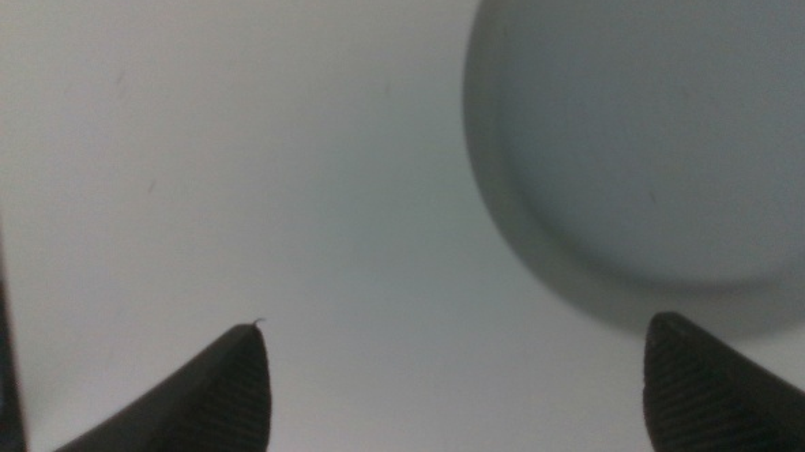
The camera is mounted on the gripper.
> Find how much the grey-blue bowl near (681, 125) is above or below the end effector axis, per the wrist camera. In centimetres, please.
1.5 centimetres up.
> How far should the hand move laterally to line up with the grey-blue bowl near (681, 125) (centimetres)?
It's 9.3 centimetres to the right.
> the depth at the grey-blue bowl near (681, 125) (centimetres)?
The camera is 24.4 centimetres from the grey-blue bowl near (681, 125).
